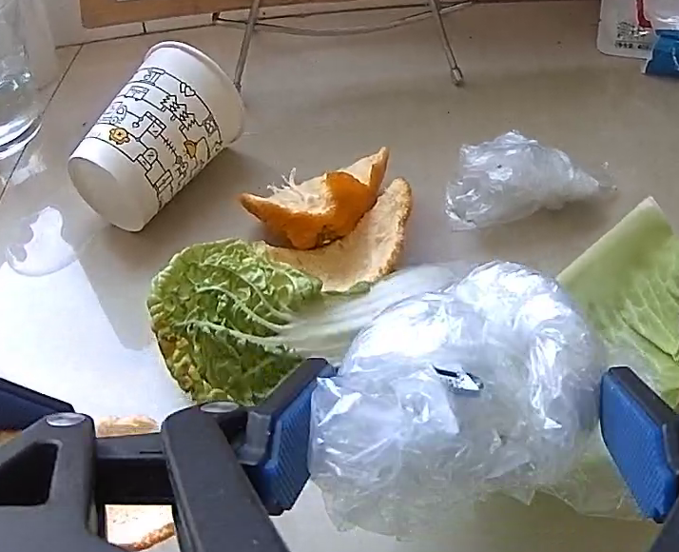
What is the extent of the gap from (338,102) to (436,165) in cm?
8.9

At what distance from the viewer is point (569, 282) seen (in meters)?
0.294

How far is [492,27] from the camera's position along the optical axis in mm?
487

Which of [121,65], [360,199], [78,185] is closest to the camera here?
[360,199]

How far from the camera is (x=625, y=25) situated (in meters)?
0.446

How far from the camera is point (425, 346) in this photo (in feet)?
0.432

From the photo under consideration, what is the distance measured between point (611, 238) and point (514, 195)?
5.5cm

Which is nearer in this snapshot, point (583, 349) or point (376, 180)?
point (583, 349)

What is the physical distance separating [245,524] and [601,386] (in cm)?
8.1

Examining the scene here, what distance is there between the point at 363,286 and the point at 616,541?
139mm

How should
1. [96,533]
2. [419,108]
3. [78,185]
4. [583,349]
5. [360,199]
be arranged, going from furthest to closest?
[419,108] → [78,185] → [360,199] → [583,349] → [96,533]

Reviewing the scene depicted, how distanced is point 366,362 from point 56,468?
0.209 feet

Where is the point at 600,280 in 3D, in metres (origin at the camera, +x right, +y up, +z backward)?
(0.110, -0.003, -0.288)

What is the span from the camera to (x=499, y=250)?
1.081 ft

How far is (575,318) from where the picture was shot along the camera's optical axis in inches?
5.41

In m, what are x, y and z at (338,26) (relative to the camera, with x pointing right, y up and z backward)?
(-0.005, 0.184, -0.506)

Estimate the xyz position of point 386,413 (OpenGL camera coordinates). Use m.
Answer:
(0.008, -0.023, -0.120)

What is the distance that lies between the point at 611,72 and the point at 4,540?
45.6cm

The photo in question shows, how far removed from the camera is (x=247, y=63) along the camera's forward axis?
0.479 m

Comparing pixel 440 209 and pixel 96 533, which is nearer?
pixel 96 533

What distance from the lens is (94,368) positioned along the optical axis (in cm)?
30.8

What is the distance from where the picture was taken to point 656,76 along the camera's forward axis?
425 millimetres

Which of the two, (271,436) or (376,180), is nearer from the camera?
(271,436)
